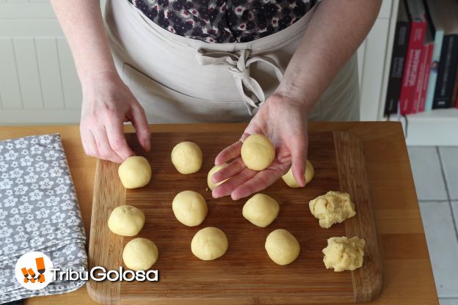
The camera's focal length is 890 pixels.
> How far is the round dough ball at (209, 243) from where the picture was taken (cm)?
110.6 cm
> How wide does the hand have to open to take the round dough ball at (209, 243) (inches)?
1.9 in
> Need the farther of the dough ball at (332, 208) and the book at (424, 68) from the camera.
The book
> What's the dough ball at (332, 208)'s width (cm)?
5.7 cm
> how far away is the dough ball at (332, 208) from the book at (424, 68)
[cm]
86.3 cm
